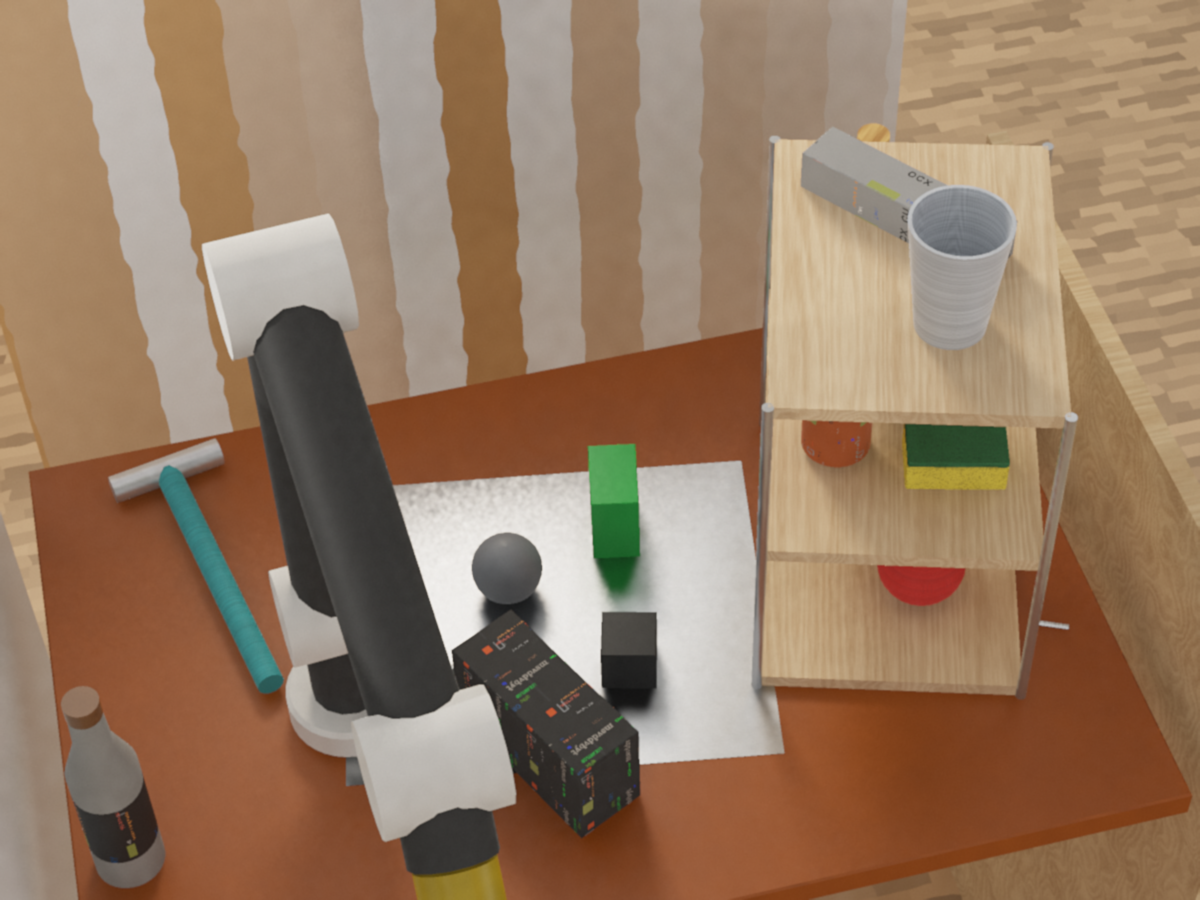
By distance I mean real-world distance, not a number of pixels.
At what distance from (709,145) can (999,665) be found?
2.265 ft

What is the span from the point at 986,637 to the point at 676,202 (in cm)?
66.1

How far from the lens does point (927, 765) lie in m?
2.102

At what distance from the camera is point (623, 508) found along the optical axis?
221.1 centimetres

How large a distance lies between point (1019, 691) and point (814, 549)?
26.3 cm

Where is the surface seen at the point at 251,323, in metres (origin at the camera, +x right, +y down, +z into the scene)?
(-0.248, -0.090, 1.705)

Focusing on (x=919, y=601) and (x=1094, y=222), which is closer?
(x=919, y=601)

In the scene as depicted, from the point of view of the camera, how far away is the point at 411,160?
2.456 meters

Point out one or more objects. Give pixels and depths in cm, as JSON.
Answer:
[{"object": "bottle", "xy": [110, 795], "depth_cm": 193.8}, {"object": "cup", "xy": [951, 281], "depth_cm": 185.0}]

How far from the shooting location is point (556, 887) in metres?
2.030

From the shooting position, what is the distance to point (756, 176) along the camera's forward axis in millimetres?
2591

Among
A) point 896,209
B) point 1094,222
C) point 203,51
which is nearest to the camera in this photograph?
point 896,209

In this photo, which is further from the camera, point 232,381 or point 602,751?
point 232,381

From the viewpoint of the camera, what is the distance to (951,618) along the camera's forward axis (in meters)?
2.191

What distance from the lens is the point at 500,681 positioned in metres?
2.053

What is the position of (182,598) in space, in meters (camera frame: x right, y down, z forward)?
(-0.392, 0.139, 2.246)

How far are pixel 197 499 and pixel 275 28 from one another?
0.461 meters

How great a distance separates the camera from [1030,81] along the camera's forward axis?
13.386 ft
